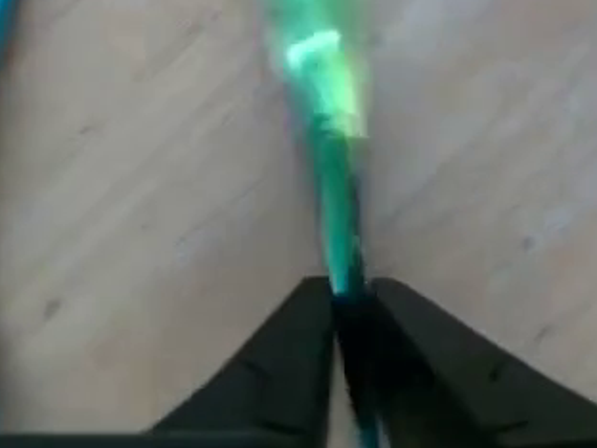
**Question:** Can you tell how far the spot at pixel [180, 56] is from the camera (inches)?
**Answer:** 3.8

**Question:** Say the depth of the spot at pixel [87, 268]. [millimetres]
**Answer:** 99

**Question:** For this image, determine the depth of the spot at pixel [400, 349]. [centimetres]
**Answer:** 8.6

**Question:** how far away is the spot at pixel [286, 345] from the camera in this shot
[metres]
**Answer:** 0.079

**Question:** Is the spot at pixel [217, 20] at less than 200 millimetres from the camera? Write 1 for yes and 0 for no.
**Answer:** 1

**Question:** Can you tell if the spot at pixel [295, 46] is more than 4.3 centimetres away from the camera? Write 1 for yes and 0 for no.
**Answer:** 1

